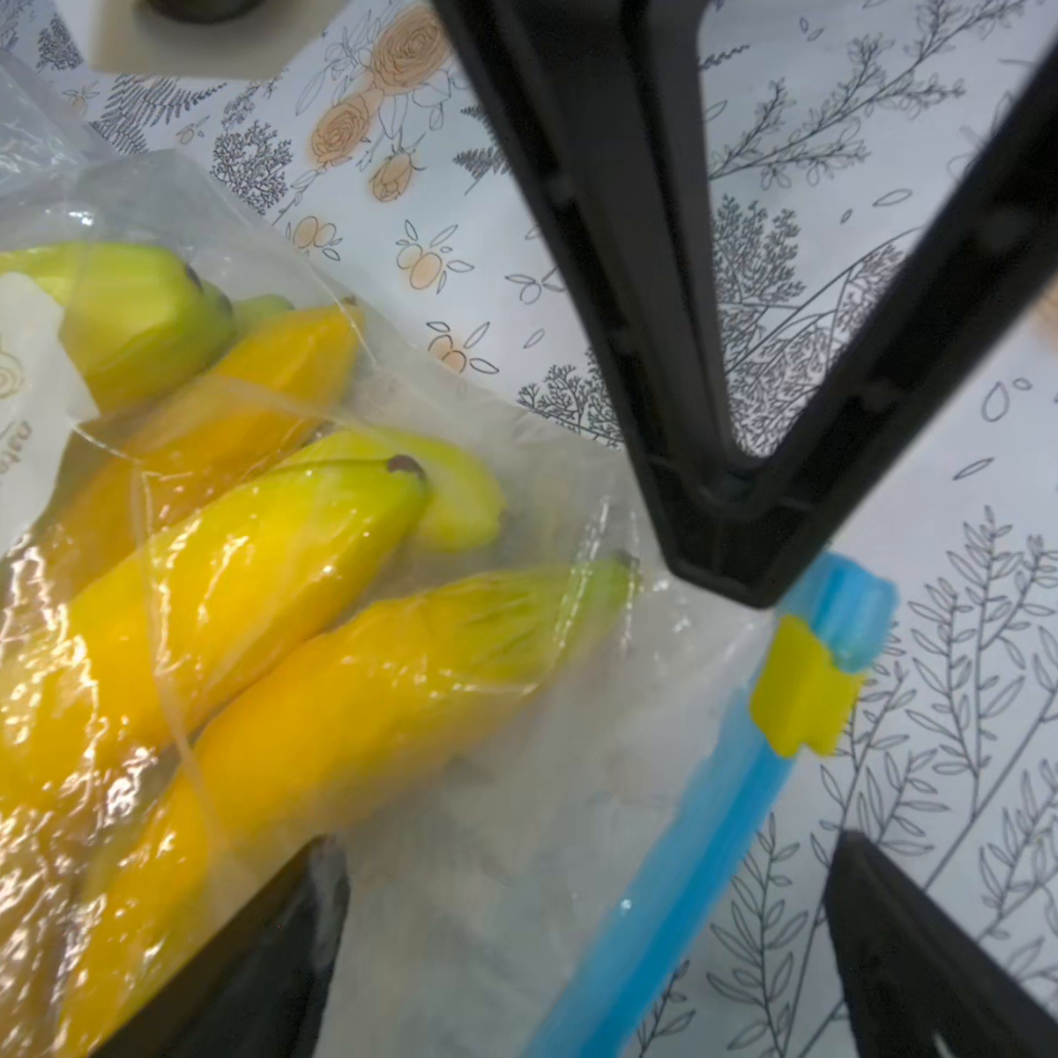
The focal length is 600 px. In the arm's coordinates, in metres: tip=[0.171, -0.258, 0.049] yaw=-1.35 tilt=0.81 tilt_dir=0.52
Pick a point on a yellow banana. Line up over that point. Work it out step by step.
Yellow banana: at (412, 681)
Where the gripper would land: (635, 818)
Error right in the image ≈ -0.035 m
Error up in the image ≈ 0.027 m
Image right, in the arm's axes = (cos(yaw), sin(yaw)) = (cos(-1.35), sin(-1.35)) = (0.219, -0.976)
Image up, in the arm's axes = (-sin(yaw), cos(yaw)) = (0.976, 0.219)
Move = error right × image right + error up × image up = -0.035 × (0.219, -0.976) + 0.027 × (0.976, 0.219) = (0.019, 0.040) m
New position = tip + move = (0.171, -0.258) + (0.019, 0.040) = (0.190, -0.218) m
Length of the move = √(0.019² + 0.040²) = 0.044 m
Lined up before the move (within 0.02 m)? 0.044 ≥ 0.02, so no
